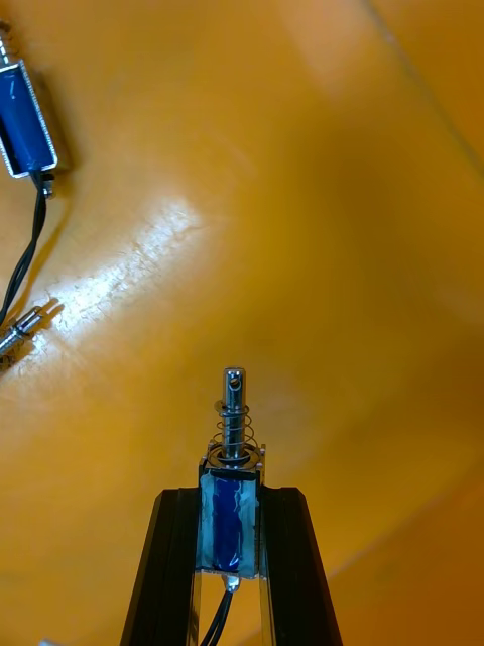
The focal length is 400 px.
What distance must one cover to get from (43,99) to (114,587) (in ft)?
0.644

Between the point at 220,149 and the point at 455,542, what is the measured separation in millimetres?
171

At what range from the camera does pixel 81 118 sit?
0.420ft

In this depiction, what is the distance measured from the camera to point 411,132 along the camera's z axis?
5.24 inches

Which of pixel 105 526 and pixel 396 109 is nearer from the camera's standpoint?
pixel 396 109

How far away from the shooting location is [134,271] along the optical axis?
0.460 ft

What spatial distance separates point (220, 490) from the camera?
0.314ft

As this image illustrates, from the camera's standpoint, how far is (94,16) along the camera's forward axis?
121 millimetres

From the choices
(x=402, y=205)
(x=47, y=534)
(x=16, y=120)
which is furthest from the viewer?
(x=47, y=534)

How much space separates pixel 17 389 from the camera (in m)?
0.148

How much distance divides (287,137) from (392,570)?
0.570ft

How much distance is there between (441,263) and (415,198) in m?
0.026

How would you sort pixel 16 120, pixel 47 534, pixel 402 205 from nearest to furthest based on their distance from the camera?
1. pixel 16 120
2. pixel 402 205
3. pixel 47 534

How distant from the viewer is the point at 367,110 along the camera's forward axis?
0.131 meters

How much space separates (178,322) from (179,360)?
0.049 feet

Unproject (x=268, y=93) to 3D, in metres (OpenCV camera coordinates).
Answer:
(0.012, -0.072, 0.128)

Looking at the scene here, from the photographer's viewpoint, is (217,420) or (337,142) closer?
(337,142)

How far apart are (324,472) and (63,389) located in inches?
4.31

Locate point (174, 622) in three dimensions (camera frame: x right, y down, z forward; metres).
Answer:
(-0.010, 0.051, 0.065)

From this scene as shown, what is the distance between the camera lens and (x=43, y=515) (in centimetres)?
16.2

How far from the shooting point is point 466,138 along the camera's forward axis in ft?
0.438

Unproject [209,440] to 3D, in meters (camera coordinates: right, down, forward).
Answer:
(-0.009, 0.050, 0.155)

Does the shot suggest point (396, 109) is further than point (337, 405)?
No
